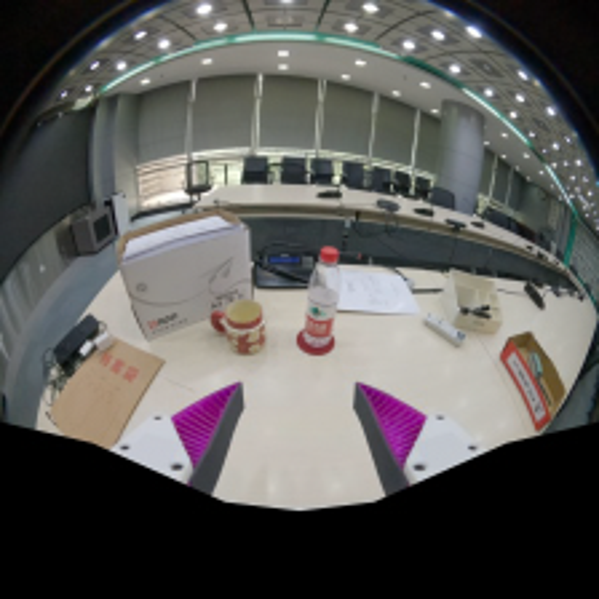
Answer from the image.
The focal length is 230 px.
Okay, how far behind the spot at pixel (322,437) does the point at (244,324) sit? by 3.8 inches
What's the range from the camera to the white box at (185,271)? It's about 18.5 inches away.
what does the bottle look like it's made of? It looks like clear plastic.
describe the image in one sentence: A fisheye view from a gripper with purple-lined fingers shows a light-coloured table in a conference room, holding a bottle, a mug, boxes, papers and a few small items.
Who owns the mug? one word Unknown
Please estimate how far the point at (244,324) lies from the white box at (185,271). Looks like 7.2 inches.
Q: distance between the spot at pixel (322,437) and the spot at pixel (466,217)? Close to 123.1 inches.
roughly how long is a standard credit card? About 8.6 cm
